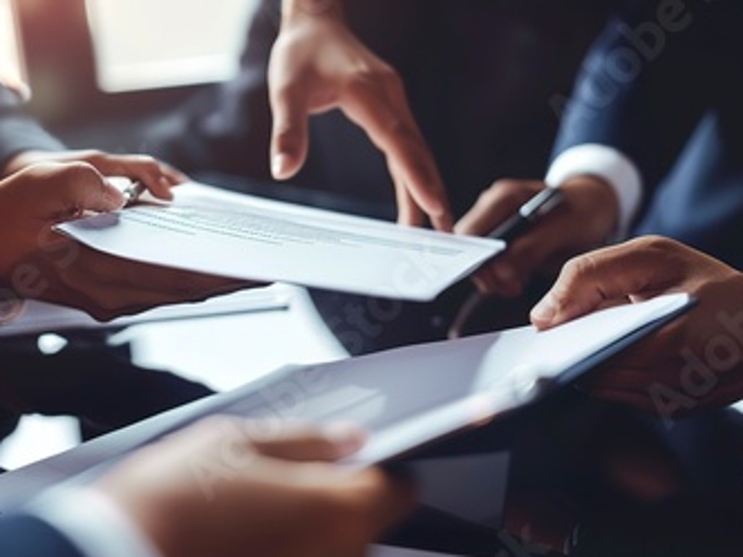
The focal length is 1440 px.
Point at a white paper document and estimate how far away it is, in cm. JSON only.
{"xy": [381, 394], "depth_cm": 56.4}
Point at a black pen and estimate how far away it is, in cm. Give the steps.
Position in the image: (509, 238)
Opposite edges: (448, 336), (547, 189)
Span in the image = sqrt((547 - 448)**2 + (336 - 189)**2) = 177 px
Actual span ~ 10.1 cm
Distance from the camera = focal length * actual span / span in the image = 1440 * 10.1 / 177 = 82.2 cm
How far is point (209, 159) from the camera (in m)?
0.997
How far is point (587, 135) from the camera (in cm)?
93.0
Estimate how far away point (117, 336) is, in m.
0.757
